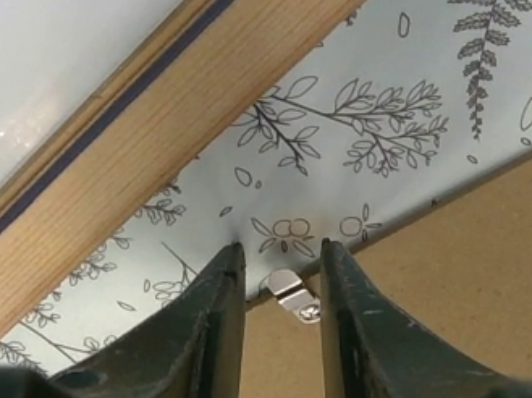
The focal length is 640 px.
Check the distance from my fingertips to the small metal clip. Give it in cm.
1 centimetre

